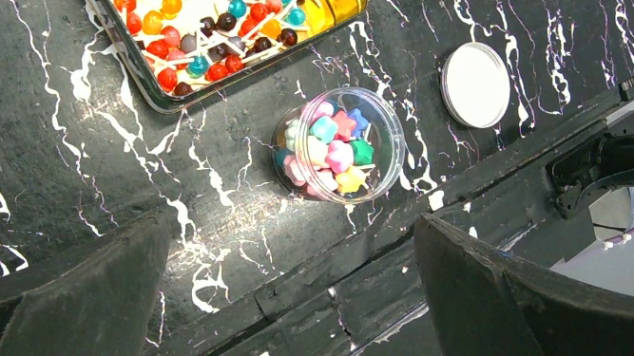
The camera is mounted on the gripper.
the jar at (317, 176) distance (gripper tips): 14.1 cm
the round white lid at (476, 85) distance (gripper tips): 33.7 cm
